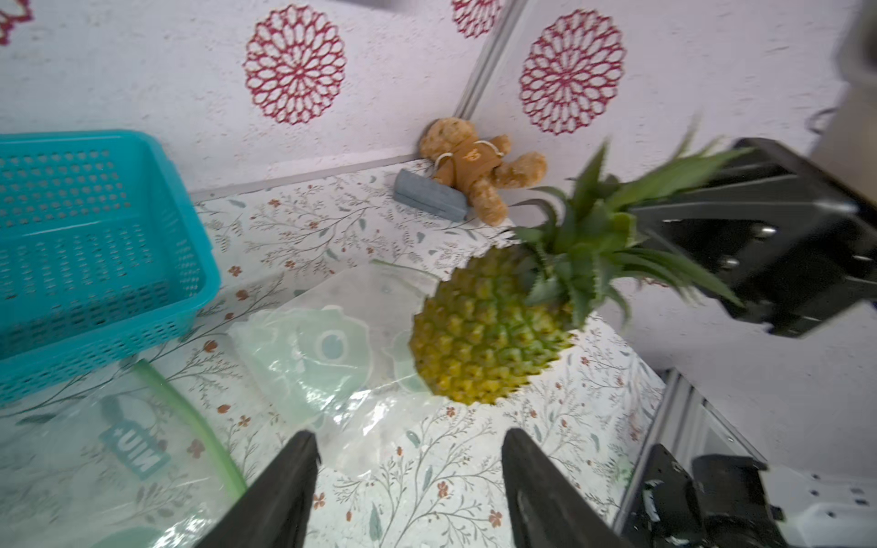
### If I want a cropped picture showing the pineapple without the green zip strip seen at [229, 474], should I cut from the right or left side? Return JSON.
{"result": "left"}

### Suppose someone at the camera is told the pineapple is leftward of the green zip strip. Were they told the truth? Return JSON.
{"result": "no"}

### Suppose the image is mirrored top-to-bottom; is the pineapple then positioned higher in it than the green zip strip? Return JSON.
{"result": "no"}

